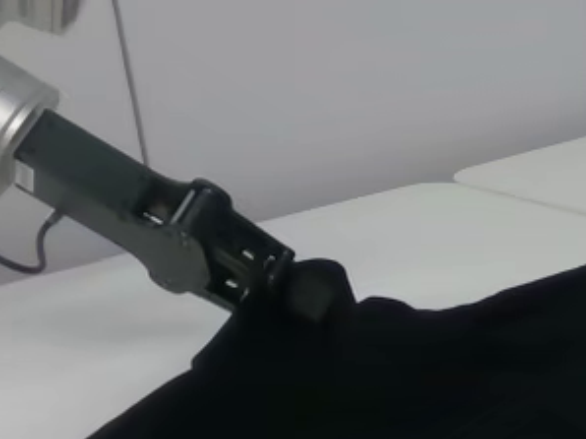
Euclidean distance the point at <529, 422> to the point at <573, 174> (cm) = 42.9
estimated depth of the point at <575, 312> (cm) = 56.3
the point at <529, 422> camera range (cm) = 45.9
spatial distance the point at <69, 38> to the point at <561, 203> (cm) = 35.0
3D distance between the point at <390, 233> and the point at <575, 312> (cm) = 22.3
measured depth of the point at <390, 233> (cm) = 77.0
